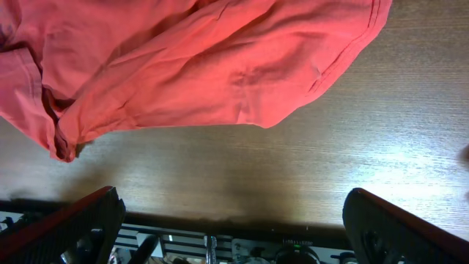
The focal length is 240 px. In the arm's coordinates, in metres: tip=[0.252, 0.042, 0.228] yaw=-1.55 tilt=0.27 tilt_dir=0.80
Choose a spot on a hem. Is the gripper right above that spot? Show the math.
Hem: pixel (334, 71)
Spot straight below the gripper: (265, 121)
Gap right in the picture ≈ 0.076 m
Gap up in the picture ≈ 0.060 m
Picture right, in the arm's axes = (cos(yaw), sin(yaw)) = (cos(-1.55), sin(-1.55)) = (0.021, -1.000)
Picture up, in the arm's axes = (-sin(yaw), cos(yaw)) = (1.000, 0.021)
Move = gap right * picture right + gap up * picture up = 0.076 * (0.021, -1.000) + 0.060 * (1.000, 0.021) = (0.062, -0.075) m
Goal = tip + move = (0.252, 0.042) + (0.062, -0.075) = (0.314, -0.033) m
Distance to move = sqrt(0.062^2 + (-0.075)^2) = 0.097 m
Lined up (within 0.02 m)? 0.097 >= 0.02, so no
